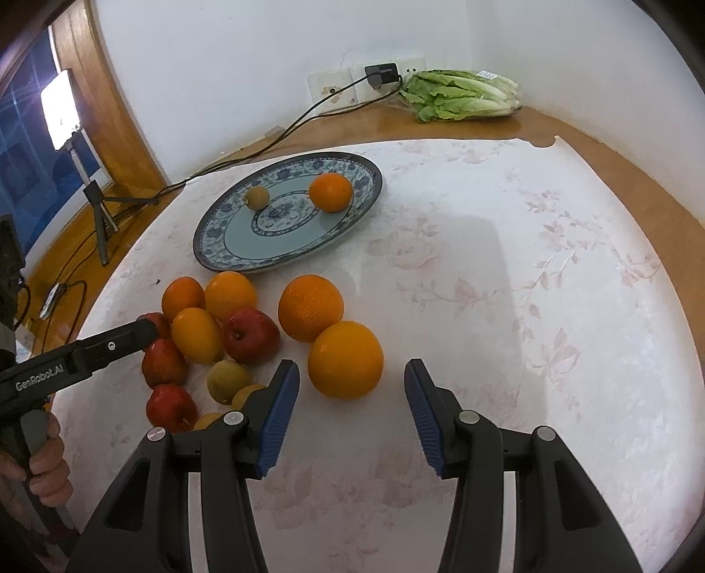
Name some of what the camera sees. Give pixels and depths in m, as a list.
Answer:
- white cloth (529, 286): 0.139 m
- small orange (331, 192): 0.194 m
- small brownish kiwi (257, 197): 0.228 m
- bagged lettuce (462, 100): 0.311 m
- blue-patterned plate (372, 194): 0.200 m

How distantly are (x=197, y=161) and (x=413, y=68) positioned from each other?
0.497 m

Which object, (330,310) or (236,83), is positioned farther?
(236,83)

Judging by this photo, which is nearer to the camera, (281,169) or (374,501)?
(374,501)

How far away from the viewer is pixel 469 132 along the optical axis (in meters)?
0.304

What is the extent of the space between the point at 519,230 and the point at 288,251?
0.171m

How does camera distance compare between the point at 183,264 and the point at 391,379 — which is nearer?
the point at 391,379

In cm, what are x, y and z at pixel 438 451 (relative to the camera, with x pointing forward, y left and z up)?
(6.8, -2.5, -4.6)

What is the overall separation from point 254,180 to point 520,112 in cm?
50.0

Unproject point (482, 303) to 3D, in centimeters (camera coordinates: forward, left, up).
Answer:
(14.2, -7.4, -0.4)

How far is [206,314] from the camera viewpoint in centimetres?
14.7

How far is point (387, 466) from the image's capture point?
10.3cm

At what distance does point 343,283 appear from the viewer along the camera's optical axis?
171mm

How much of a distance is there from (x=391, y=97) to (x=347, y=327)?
0.414 metres

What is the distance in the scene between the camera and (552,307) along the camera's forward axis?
0.416ft

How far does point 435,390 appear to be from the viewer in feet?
0.294

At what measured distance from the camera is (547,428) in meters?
0.062

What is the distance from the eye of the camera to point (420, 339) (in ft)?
0.453
